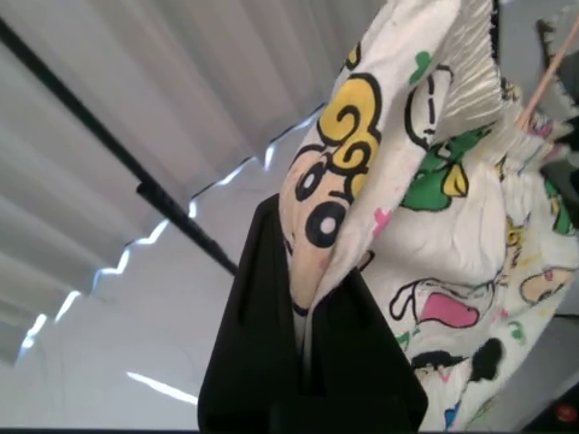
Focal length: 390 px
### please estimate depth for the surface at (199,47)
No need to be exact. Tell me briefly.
It's about 1.3 m away.

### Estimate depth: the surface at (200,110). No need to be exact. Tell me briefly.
It's roughly 1.4 m from the lens.

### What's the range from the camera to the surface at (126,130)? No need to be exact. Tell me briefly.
Estimated at 1.3 m.

